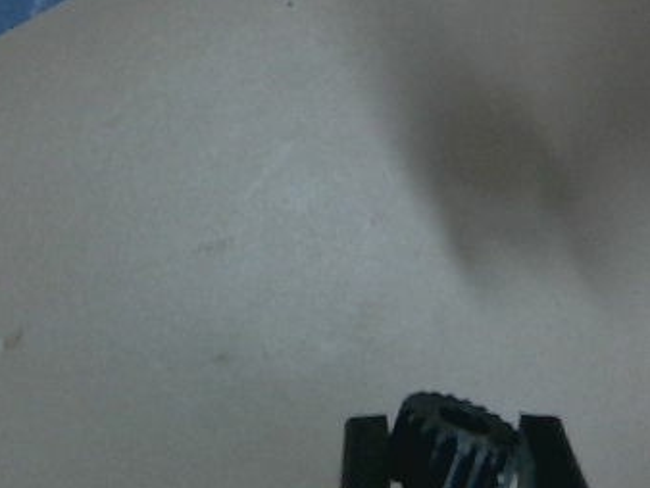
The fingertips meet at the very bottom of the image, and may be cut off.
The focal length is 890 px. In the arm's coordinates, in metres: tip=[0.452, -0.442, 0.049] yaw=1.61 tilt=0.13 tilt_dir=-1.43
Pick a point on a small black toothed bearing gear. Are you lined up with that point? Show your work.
Small black toothed bearing gear: at (452, 450)
Spot straight below the gripper: (452, 473)
Offset right in the image ≈ 0.001 m
Offset up in the image ≈ 0.010 m
Image right, in the arm's axes = (cos(yaw), sin(yaw)) = (cos(1.61), sin(1.61)) = (-0.039, 0.999)
Image up, in the arm's axes = (-sin(yaw), cos(yaw)) = (-0.999, -0.039)
Move = offset right * image right + offset up * image up = 0.001 * (-0.039, 0.999) + 0.010 * (-0.999, -0.039) = (-0.010, 0.001) m
New position = tip + move = (0.452, -0.442) + (-0.010, 0.001) = (0.442, -0.441) m
Length of the move = sqrt((-0.010)^2 + 0.001^2) = 0.010 m
Lined up (within 0.02 m)? 0.010 < 0.02, so yes
